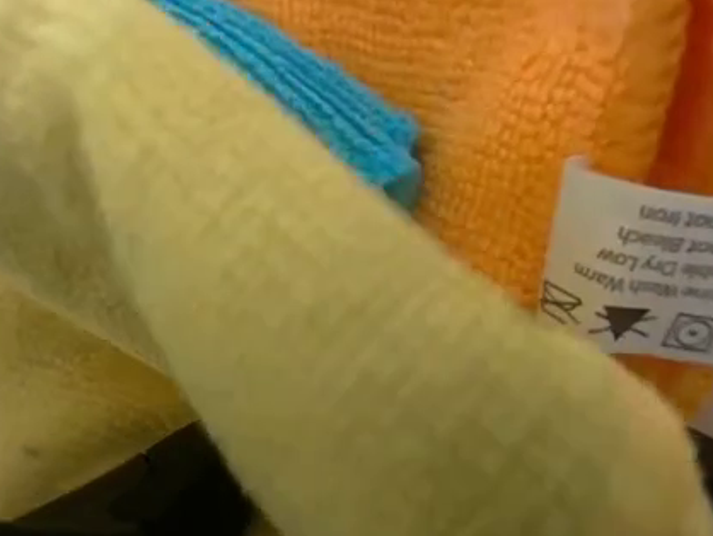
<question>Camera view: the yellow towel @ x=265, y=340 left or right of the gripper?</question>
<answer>Left</answer>
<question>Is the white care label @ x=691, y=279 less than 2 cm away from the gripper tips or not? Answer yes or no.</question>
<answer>No</answer>
